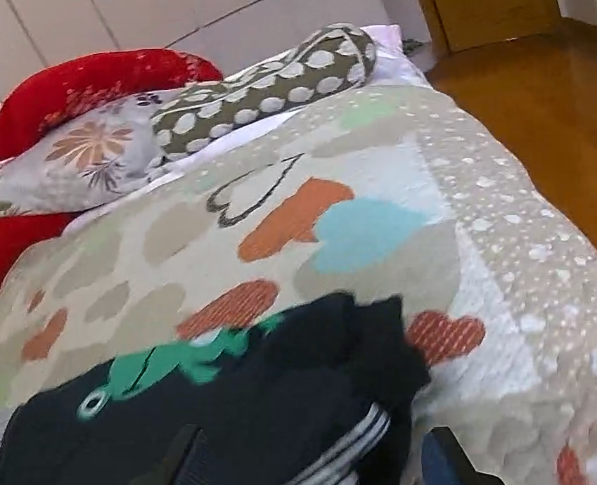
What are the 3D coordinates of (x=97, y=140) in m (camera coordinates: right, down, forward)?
(-0.406, -0.221, 0.802)

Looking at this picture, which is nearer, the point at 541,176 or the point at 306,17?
the point at 541,176

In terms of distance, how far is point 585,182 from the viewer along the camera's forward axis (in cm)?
111.1

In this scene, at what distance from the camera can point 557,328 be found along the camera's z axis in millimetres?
202

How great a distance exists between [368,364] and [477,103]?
1909 millimetres

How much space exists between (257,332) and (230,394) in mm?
42

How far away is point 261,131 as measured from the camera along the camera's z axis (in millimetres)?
666

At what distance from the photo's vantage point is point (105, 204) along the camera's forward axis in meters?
0.78

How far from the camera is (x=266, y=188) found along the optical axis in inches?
18.45

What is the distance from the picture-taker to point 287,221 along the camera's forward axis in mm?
393

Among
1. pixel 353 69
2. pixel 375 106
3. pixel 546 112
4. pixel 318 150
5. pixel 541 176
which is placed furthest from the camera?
pixel 546 112

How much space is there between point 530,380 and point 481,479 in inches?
5.14

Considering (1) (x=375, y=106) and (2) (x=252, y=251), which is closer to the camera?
(2) (x=252, y=251)

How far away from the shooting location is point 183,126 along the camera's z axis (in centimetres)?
72.4

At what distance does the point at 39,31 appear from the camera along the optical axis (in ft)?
6.10

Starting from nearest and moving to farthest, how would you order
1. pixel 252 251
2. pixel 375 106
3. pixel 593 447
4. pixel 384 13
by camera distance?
pixel 593 447 < pixel 252 251 < pixel 375 106 < pixel 384 13

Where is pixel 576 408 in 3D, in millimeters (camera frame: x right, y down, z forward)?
(131, 72, 161)

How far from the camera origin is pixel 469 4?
229.4 centimetres

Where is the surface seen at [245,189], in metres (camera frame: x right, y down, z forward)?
(-0.061, -0.062, 0.494)

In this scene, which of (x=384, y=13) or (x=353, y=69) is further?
(x=384, y=13)

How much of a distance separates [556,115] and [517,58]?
34.57 inches

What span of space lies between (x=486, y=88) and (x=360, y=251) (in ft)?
6.40

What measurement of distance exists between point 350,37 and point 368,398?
2.040 feet
